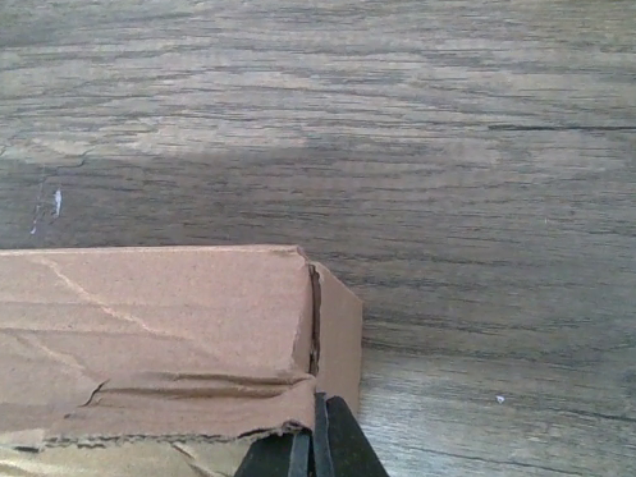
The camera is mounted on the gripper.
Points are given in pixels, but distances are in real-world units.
How far is it from point 333,211 over to point 44,42?
Answer:
~17.0 cm
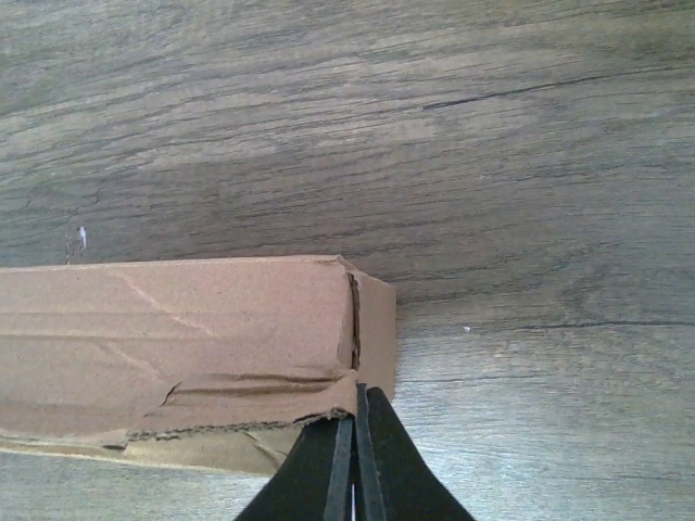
How far is it from point 689,363 over to point 124,237?
Answer:
~26.4 cm
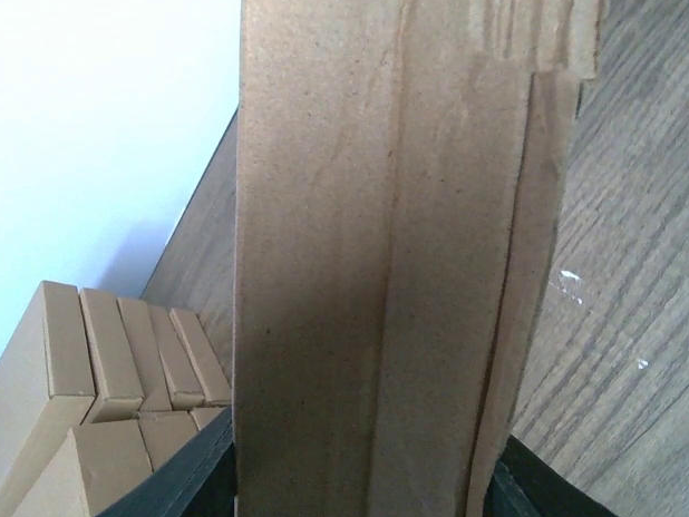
How far is it from point 496,334 over to point 429,110?
Answer:
~3.6 cm
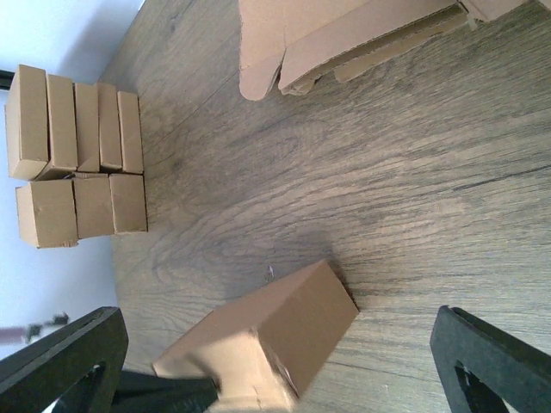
How far is it from point 219,203 over to point 337,302?
Answer:
~19.9 cm
